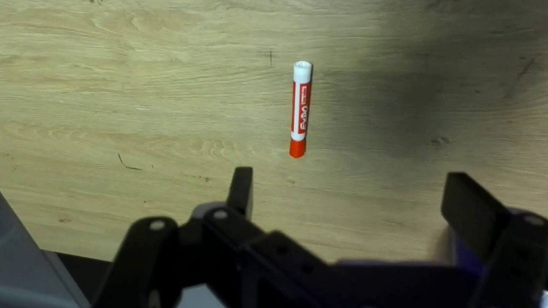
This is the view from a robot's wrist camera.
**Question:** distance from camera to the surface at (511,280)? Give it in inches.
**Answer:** 3.2 inches.

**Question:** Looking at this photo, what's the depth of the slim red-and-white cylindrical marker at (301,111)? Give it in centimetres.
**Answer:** 38.8 centimetres.

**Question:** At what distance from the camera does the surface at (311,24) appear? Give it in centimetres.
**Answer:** 33.8 centimetres.

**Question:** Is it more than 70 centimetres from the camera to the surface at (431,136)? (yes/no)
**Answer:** No.

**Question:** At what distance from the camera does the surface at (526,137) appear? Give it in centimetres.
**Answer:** 35.8 centimetres.

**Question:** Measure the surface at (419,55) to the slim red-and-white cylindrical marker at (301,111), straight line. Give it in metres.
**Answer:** 0.128 metres.

